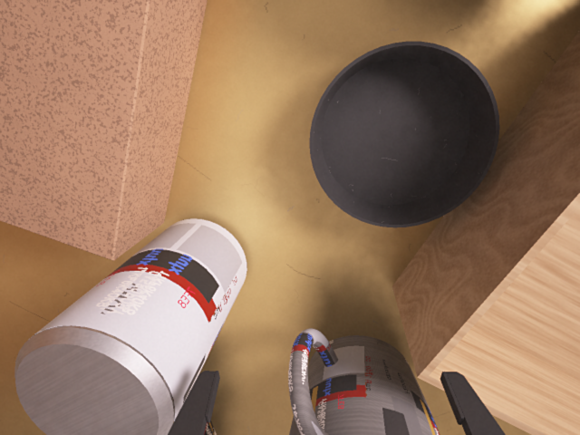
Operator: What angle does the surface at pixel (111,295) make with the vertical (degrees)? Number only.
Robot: 0
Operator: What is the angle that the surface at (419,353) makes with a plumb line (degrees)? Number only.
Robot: 0
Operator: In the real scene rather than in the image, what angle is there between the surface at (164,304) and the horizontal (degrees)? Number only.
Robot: 90
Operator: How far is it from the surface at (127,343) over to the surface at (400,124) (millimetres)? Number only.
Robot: 169
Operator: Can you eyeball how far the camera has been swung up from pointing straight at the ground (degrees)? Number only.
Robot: 21
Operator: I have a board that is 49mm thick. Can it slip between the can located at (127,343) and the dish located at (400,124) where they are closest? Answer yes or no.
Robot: Yes.
